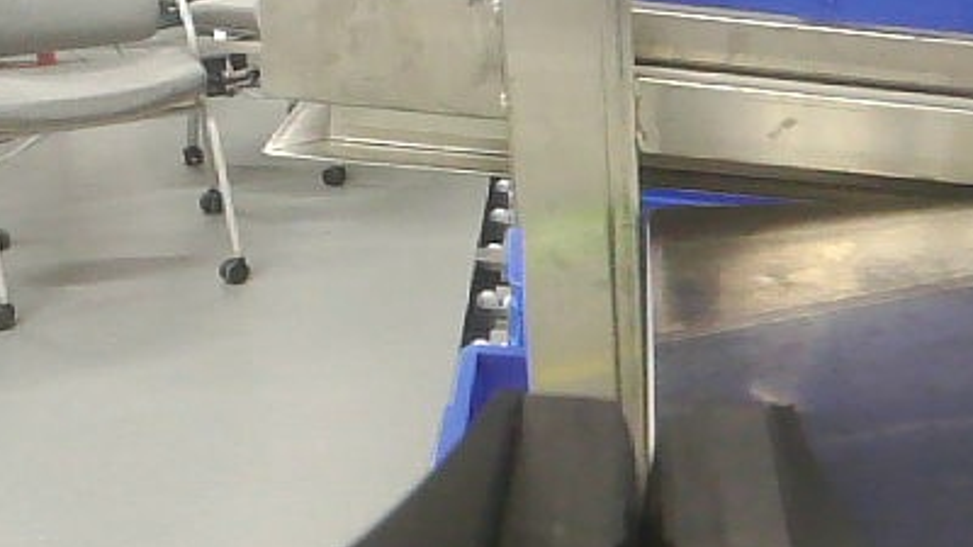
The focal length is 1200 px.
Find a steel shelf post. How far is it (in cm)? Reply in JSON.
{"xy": [563, 27], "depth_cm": 55.6}
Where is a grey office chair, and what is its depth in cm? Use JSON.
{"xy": [71, 27], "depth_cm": 268.1}
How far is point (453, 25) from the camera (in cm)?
63.3
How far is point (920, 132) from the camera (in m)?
0.621
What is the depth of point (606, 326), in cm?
57.4
